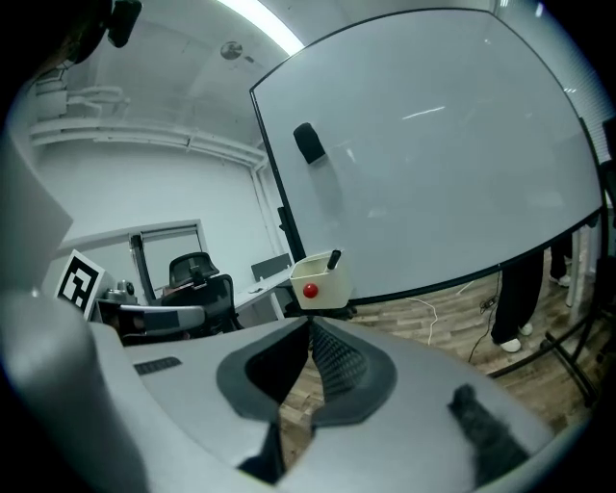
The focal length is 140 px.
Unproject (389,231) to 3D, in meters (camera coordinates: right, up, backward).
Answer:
(0.179, 0.033, -0.305)

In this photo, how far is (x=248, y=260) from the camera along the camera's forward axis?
211.9 centimetres

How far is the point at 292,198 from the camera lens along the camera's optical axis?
407 mm

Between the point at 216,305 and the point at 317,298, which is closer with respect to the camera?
the point at 317,298

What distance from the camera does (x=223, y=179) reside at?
6.730 ft

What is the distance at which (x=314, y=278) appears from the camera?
29.4cm

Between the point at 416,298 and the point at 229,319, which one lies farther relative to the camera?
the point at 416,298

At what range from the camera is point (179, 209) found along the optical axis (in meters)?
1.441

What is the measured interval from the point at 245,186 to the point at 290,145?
244.3 cm

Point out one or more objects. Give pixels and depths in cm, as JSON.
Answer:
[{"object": "whiteboard marker", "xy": [333, 259], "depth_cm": 26.3}]

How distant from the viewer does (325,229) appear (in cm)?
37.6

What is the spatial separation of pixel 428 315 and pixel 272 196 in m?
2.947

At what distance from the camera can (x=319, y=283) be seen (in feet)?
0.951

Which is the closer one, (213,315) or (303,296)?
(303,296)

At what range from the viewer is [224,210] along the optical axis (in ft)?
6.506

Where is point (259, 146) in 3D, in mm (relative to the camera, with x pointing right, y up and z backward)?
(-949, 1846, -2316)

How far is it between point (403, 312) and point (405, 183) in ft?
5.317

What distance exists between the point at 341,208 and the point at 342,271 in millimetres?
152
